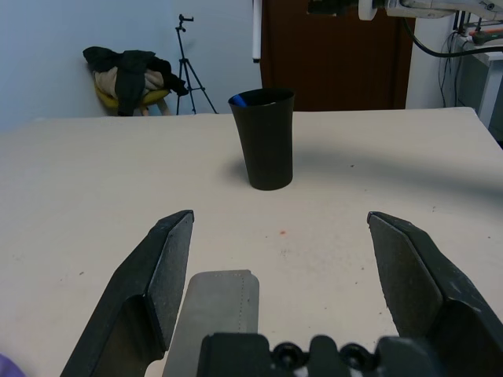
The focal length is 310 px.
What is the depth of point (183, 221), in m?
0.108
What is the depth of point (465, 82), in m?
1.462
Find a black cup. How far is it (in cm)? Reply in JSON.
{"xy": [262, 111], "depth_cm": 34.4}
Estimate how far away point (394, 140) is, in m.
0.477
